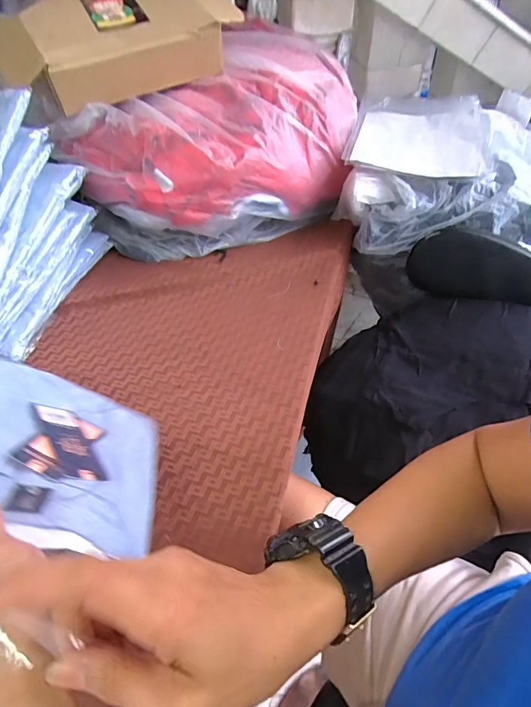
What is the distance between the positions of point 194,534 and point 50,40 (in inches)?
27.70

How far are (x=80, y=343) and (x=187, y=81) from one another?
1.513 ft

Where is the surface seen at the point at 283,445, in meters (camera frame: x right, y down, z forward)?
(0.023, 0.115, 0.514)

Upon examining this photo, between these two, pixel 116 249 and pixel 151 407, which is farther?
pixel 116 249

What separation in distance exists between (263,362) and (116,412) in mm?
218

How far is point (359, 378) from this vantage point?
0.627 metres

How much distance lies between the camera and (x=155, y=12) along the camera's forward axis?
0.633m

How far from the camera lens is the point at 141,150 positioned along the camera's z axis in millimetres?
621

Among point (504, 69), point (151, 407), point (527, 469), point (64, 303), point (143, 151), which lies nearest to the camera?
point (527, 469)

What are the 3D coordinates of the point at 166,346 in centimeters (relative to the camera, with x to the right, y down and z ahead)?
(-15.2, -1.0, 63.6)

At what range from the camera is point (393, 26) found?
83.1 cm

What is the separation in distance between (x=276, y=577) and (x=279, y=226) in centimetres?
64.5

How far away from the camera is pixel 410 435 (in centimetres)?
54.2

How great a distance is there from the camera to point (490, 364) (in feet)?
1.882

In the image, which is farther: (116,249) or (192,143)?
(116,249)

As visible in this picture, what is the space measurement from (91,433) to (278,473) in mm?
213

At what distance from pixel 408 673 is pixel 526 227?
0.647m

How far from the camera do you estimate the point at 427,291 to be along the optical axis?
736 mm

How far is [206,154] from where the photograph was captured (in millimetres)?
614

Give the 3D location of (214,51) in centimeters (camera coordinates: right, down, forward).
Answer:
(-8.1, -48.0, 65.7)

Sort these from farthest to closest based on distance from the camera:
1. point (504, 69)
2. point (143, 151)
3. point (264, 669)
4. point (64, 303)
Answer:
point (504, 69) → point (64, 303) → point (143, 151) → point (264, 669)

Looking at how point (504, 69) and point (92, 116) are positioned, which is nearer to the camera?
point (92, 116)

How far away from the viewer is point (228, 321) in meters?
0.673
